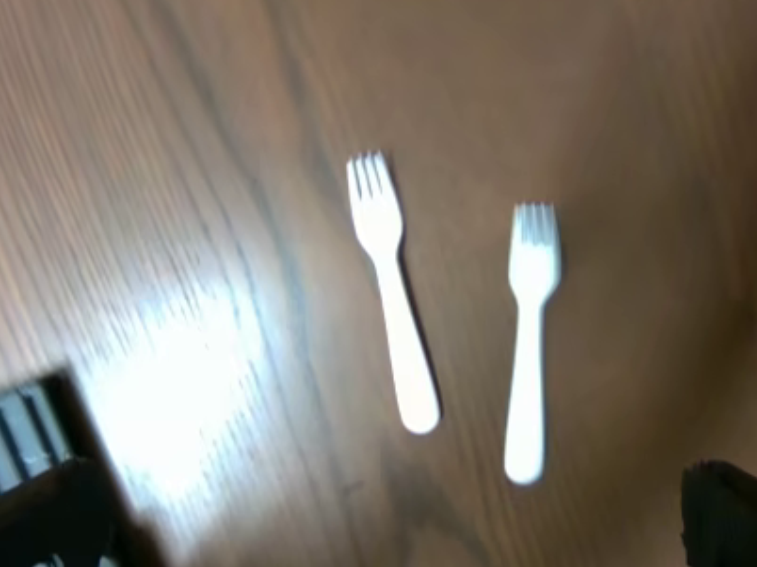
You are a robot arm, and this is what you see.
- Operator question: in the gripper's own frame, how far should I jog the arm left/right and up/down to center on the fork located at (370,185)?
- left by 0.8 centimetres and down by 3.7 centimetres
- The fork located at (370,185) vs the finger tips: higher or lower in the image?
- higher
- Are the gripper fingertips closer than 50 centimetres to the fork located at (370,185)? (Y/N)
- Y
